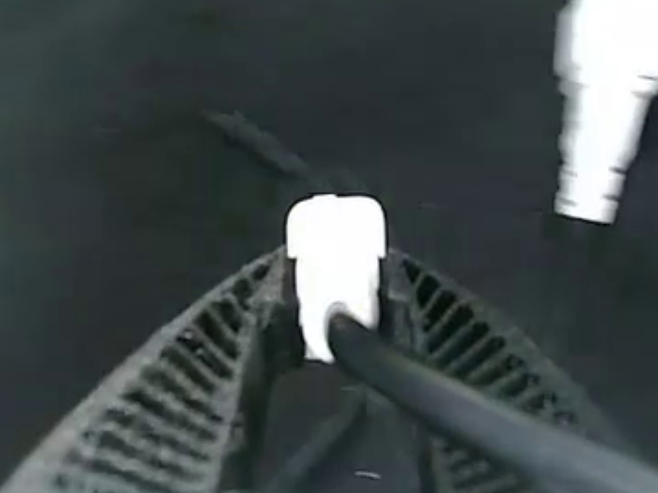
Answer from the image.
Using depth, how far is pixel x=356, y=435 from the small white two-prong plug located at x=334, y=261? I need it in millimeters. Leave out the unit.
105
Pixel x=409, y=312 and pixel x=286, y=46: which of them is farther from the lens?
pixel x=286, y=46
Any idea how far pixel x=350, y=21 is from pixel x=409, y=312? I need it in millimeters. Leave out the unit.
134
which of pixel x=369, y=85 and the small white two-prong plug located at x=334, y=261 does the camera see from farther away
pixel x=369, y=85
